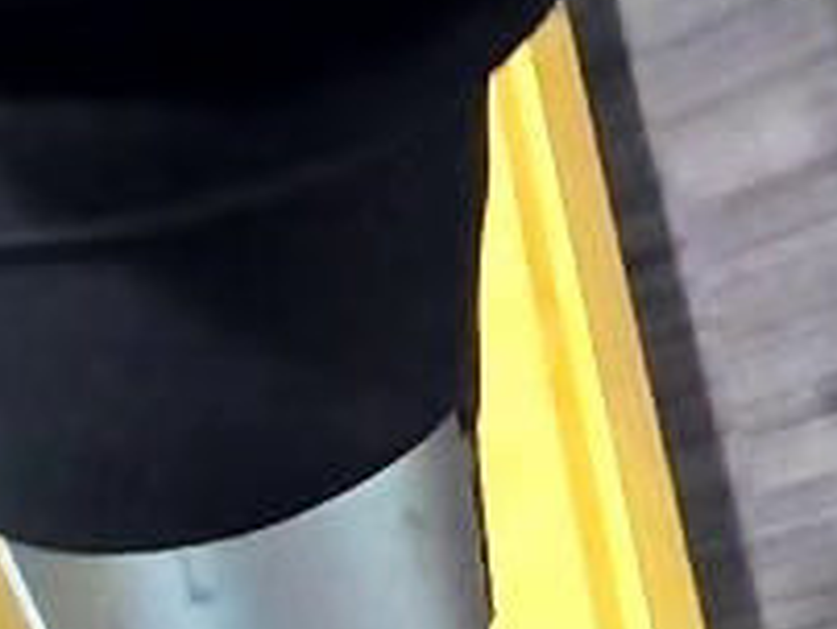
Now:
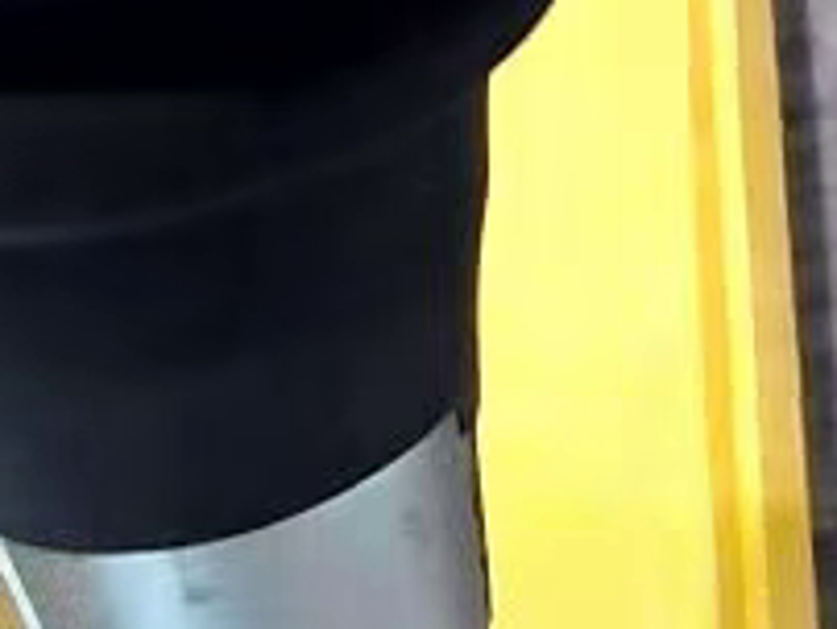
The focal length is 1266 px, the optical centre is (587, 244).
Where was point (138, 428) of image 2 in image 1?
on the gripper
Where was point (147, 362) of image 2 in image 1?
on the gripper
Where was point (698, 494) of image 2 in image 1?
out of view
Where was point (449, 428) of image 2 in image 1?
on the gripper
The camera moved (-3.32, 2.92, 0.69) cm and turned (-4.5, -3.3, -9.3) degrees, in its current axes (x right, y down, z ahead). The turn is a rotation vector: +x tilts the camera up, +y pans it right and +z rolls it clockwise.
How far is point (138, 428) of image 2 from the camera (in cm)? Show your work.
Match in image 1: it moves with the camera, so can't triangulate
Depth by eye ≈ 5.5 cm
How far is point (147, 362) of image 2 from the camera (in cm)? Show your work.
Match in image 1: it moves with the camera, so can't triangulate
Depth by eye ≈ 5.3 cm
